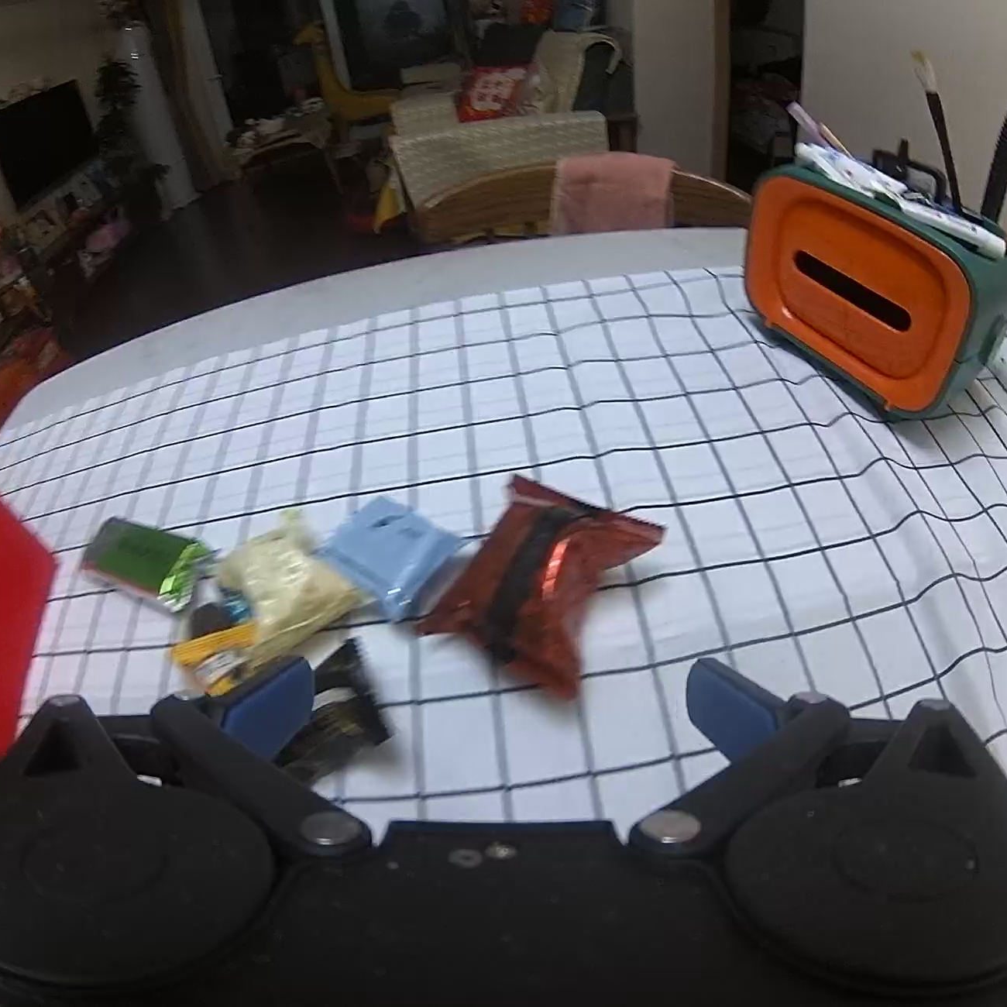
<question>With respect to the light blue packet near (388, 550), is the pink cloth near (616, 190) on the right or the left as seen in the photo? Return JSON.</question>
<answer>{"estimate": "right"}</answer>
<question>Would a 9.1 cm gap between the fingers be too small for the light blue packet near (388, 550)? Return JSON.</question>
<answer>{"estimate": false}</answer>
<question>To put the light blue packet near (388, 550) where the green packet near (156, 564) is, should it go right or left in the photo? Return JSON.</question>
<answer>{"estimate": "left"}</answer>
<question>In the displayed image, does the light blue packet near (388, 550) lie down or up relative to the pink cloth near (616, 190)? Return JSON.</question>
<answer>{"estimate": "down"}</answer>
<question>in the photo, does the pink cloth near (616, 190) have to go down or up to get to the green packet near (156, 564)? Return JSON.</question>
<answer>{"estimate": "down"}</answer>
